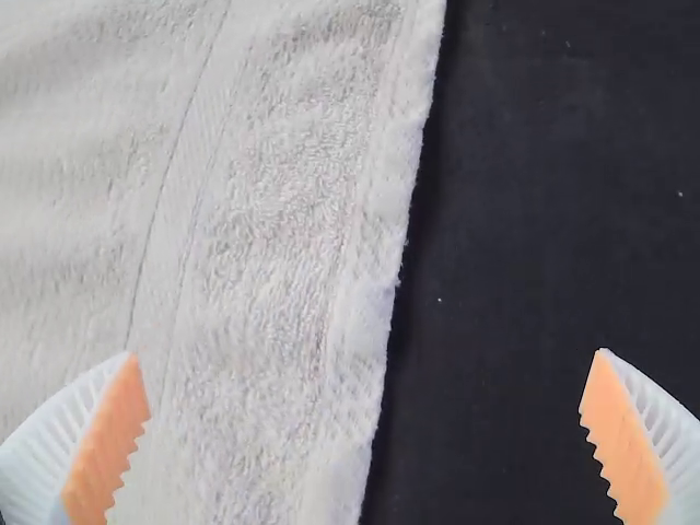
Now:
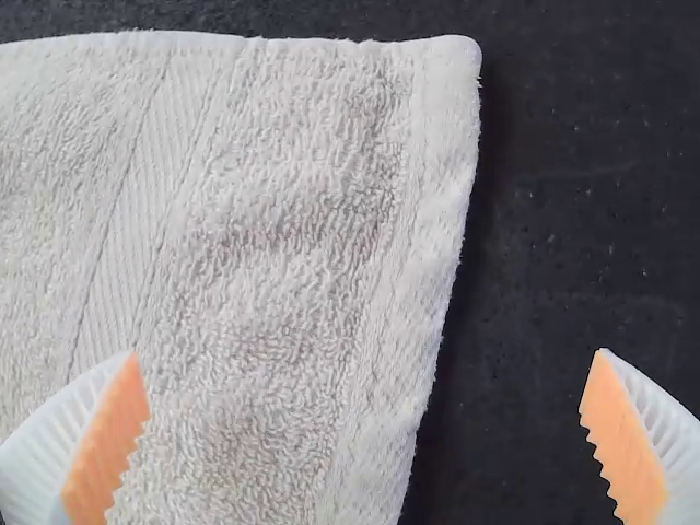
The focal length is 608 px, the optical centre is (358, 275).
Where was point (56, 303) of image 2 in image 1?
[166, 109]
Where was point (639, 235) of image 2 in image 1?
[563, 38]
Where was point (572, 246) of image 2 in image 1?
[517, 44]
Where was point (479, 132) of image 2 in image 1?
out of view
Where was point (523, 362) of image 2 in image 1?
[490, 108]
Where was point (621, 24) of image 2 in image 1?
out of view
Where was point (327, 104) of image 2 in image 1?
out of view
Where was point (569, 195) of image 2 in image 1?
[512, 18]
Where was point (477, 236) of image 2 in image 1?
[453, 41]
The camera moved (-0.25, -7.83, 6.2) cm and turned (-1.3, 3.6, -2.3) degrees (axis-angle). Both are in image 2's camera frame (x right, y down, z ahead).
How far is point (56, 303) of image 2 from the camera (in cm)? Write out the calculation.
Match in image 1: (166, 109)
Lens distortion: too large to triangulate
Depth by eye ≈ 14.2 cm
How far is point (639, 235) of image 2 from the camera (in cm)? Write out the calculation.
Match in image 1: (563, 38)
Lens distortion: too large to triangulate
Depth by eye ≈ 13.3 cm
